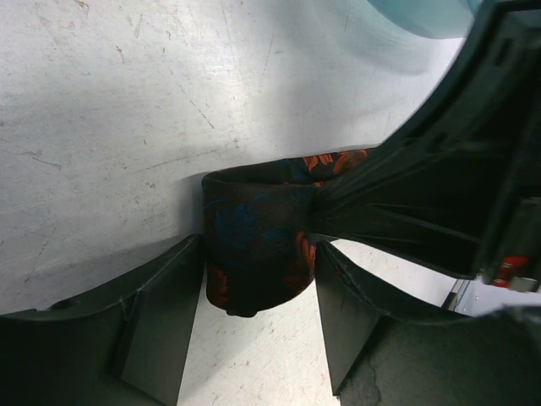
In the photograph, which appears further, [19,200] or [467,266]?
[467,266]

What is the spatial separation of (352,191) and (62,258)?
0.118 m

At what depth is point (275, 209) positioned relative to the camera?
133 mm

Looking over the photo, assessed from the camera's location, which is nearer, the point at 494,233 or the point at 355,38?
the point at 494,233

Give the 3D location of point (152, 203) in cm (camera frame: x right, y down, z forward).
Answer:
(-4.7, -0.1, 13.5)

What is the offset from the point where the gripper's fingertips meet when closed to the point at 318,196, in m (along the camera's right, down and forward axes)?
(0.030, -0.022, 0.022)

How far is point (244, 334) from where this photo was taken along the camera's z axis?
18.3 centimetres

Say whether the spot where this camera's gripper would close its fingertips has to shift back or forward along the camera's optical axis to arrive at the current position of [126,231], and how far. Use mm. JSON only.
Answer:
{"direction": "back", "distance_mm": 22}

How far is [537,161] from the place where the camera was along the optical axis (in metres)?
0.104

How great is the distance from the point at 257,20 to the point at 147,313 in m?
0.149

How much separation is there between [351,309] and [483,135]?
2.99 inches

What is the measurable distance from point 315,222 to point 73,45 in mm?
124

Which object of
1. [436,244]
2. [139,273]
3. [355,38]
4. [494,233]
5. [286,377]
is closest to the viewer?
[139,273]

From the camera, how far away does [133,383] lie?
78 millimetres

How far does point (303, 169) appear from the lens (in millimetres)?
193

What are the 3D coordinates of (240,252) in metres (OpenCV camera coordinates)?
(-0.011, 0.018, 0.133)

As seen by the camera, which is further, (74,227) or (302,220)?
(302,220)

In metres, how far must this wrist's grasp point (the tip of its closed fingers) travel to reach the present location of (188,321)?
0.043

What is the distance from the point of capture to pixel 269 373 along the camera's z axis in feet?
0.667

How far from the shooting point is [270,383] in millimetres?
205

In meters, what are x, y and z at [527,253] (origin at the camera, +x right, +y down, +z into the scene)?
(0.097, 0.017, 0.122)

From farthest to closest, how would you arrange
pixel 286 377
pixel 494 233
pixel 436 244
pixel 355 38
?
pixel 355 38
pixel 286 377
pixel 436 244
pixel 494 233

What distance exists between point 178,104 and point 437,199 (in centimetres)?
11.6

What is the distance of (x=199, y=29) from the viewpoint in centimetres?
14.3

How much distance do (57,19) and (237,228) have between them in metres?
0.092

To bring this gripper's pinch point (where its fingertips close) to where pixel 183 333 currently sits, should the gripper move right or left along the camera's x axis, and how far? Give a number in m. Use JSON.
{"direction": "left", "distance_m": 0.026}

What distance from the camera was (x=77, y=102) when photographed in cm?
11.1
